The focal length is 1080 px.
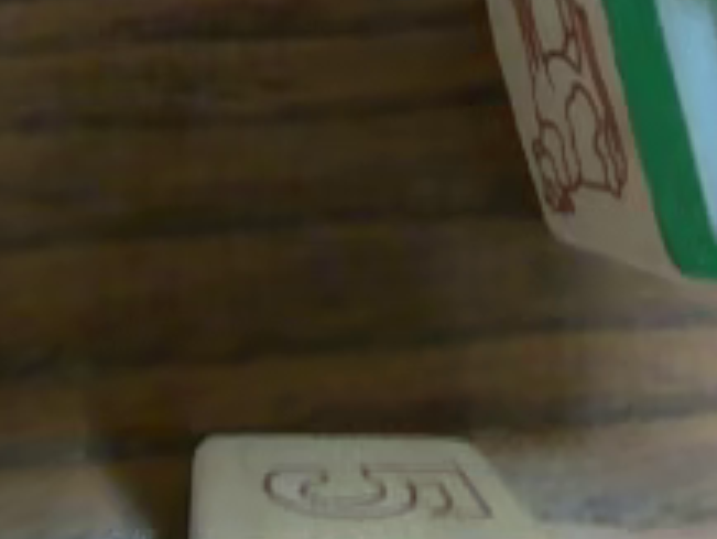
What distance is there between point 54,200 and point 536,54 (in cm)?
4.8

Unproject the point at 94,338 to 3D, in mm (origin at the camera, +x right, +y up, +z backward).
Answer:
(-26, -7, -107)

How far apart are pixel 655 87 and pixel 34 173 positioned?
58 millimetres

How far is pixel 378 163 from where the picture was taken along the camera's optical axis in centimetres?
10.9

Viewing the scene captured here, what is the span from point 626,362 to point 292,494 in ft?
0.14

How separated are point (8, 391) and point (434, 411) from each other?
1.72 inches

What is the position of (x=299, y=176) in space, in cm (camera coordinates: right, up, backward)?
(-0.6, 0.9, -10.7)

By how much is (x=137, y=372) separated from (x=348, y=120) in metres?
0.03

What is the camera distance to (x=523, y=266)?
11.3 centimetres

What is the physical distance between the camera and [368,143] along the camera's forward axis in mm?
108

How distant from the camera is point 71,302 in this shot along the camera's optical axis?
0.11m

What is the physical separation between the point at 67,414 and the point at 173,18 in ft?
0.13

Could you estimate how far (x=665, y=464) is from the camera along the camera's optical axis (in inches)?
4.67

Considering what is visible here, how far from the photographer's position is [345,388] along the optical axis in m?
0.11

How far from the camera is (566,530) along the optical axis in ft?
0.39

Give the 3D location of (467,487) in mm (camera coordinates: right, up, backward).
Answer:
(10, -20, -100)

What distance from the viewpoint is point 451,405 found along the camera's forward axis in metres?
0.11

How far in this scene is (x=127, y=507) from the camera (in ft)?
0.36
